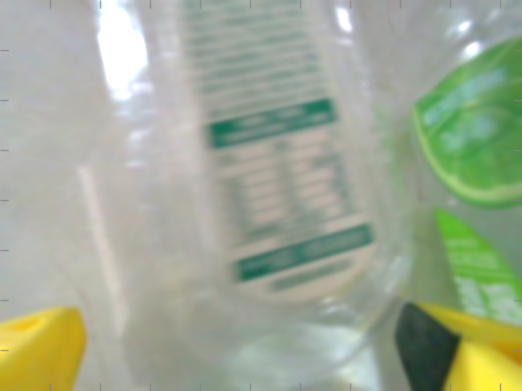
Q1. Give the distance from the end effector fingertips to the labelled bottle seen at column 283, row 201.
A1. 0.050 meters.

